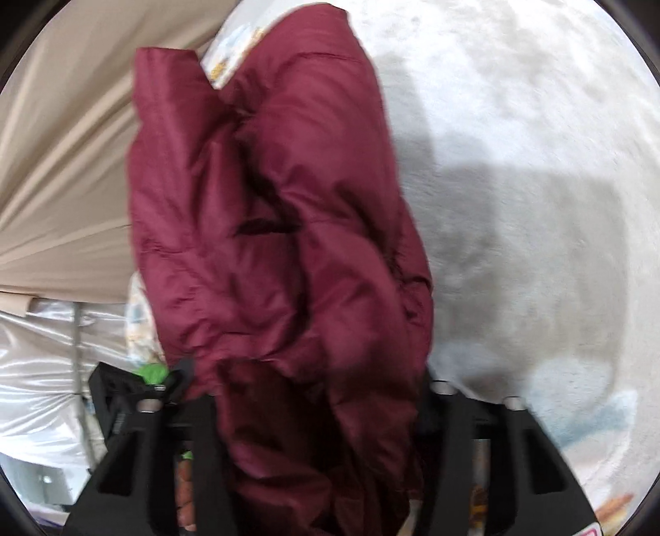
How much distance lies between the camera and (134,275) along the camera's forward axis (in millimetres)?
829

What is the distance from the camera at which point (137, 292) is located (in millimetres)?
804

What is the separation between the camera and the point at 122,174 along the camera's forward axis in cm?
50.0

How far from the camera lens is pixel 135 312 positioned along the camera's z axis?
0.777 m
